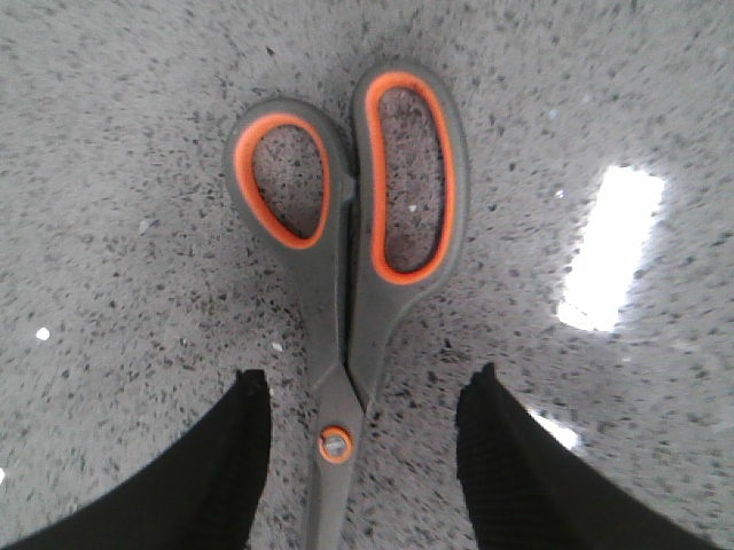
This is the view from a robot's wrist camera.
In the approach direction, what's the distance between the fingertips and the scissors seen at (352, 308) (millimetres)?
The scissors seen at (352, 308): 62 millimetres.

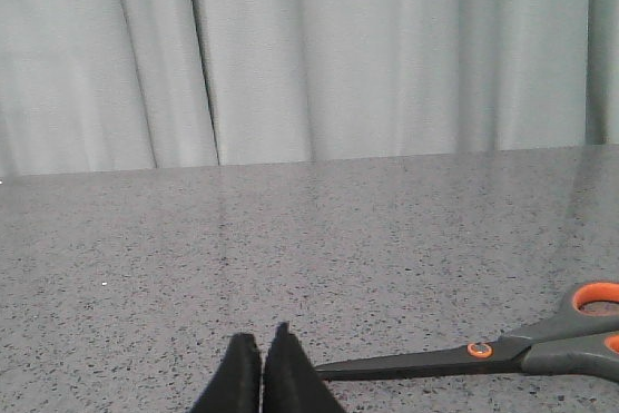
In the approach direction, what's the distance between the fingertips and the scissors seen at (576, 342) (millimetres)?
The scissors seen at (576, 342): 122 millimetres.

